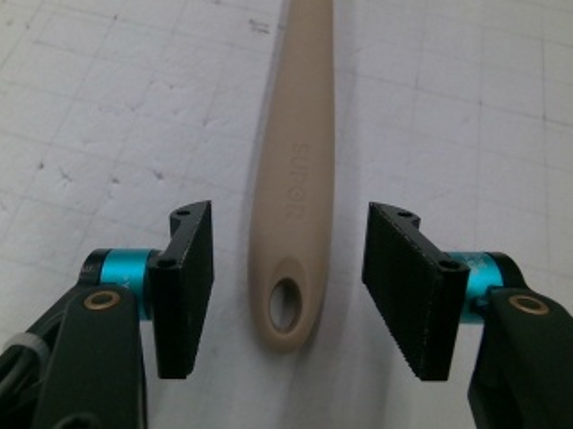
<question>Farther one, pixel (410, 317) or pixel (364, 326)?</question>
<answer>pixel (364, 326)</answer>
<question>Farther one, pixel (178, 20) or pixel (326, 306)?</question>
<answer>pixel (178, 20)</answer>
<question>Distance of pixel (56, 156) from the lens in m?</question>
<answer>0.124</answer>
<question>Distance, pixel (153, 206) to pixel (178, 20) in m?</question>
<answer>0.080</answer>
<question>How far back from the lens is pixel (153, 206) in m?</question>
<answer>0.122</answer>
